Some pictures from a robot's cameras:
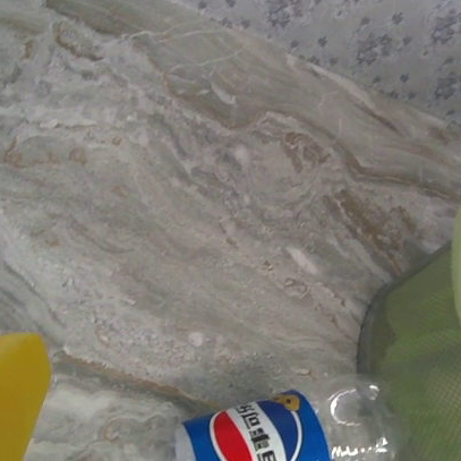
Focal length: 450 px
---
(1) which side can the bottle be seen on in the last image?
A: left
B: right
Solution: B
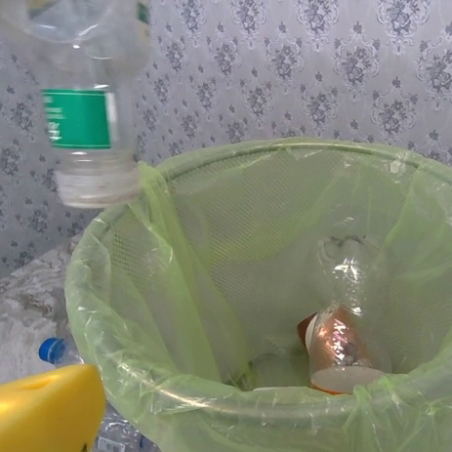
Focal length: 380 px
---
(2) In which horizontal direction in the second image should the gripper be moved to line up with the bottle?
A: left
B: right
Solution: A
